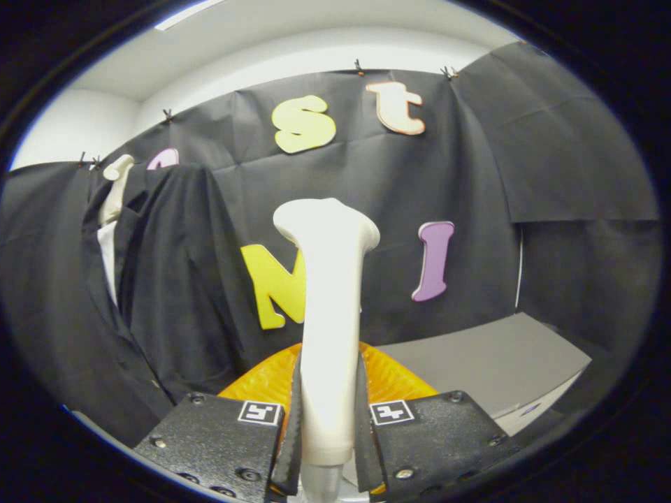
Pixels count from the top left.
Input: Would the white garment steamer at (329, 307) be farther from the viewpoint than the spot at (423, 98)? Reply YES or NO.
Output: NO
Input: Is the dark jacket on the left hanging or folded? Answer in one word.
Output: Hanging
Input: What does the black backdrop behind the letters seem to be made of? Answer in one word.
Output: Fabric
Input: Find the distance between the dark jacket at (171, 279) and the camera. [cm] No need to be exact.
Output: 24
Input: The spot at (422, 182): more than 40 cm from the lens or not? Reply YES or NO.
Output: YES
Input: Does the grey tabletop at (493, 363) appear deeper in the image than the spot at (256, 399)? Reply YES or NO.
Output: YES
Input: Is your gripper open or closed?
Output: Your gripper is closed around a white object.
